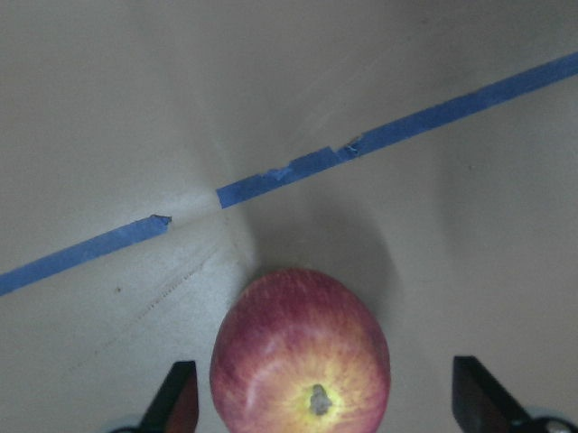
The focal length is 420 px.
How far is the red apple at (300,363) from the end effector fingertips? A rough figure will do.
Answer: Around 15 mm to the red apple at (300,363).
